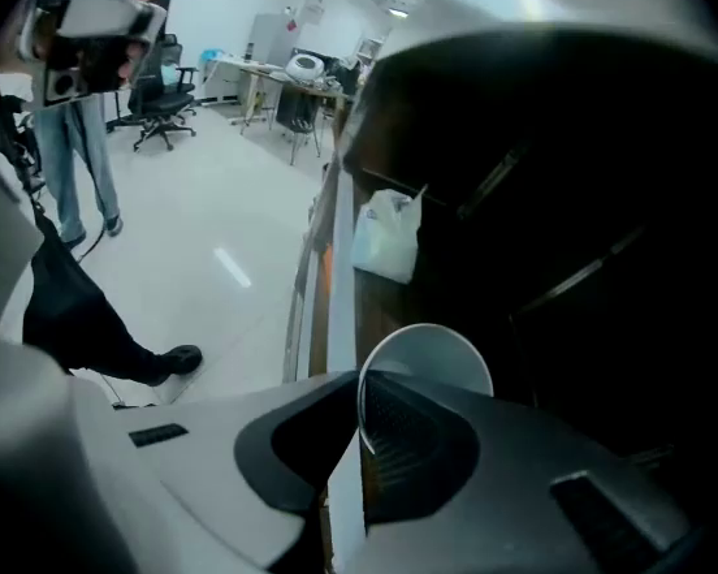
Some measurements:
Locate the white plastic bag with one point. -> column 386, row 237
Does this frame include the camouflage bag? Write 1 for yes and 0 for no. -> 0
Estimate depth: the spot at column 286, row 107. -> 173 centimeters.
